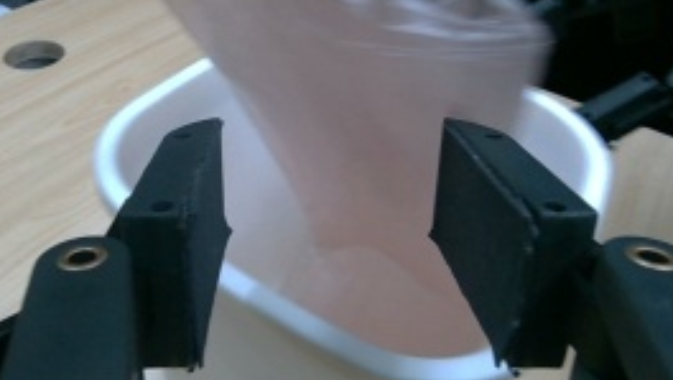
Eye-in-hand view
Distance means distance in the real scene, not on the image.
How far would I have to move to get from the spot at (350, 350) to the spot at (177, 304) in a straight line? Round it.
Roughly 0.05 m.
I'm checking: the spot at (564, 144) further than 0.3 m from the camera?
No.
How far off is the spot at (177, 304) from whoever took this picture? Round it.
Roughly 0.08 m.
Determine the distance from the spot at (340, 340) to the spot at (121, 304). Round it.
Roughly 0.06 m.
